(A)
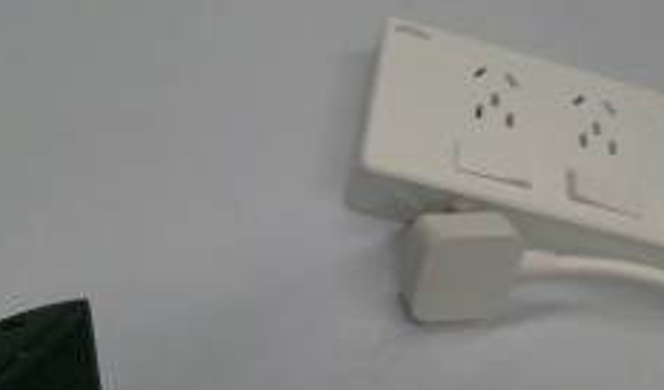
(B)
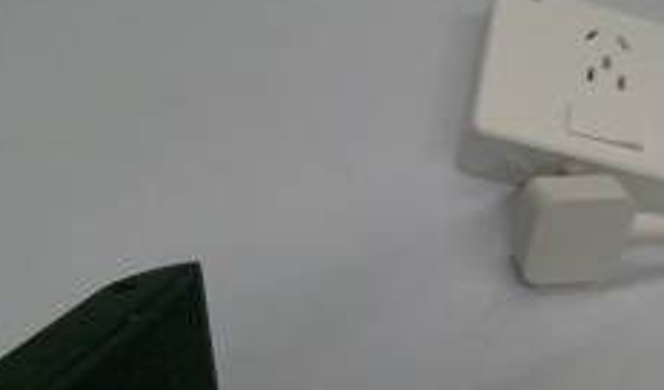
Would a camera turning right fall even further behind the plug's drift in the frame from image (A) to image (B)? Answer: No.
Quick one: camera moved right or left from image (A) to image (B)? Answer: Left.
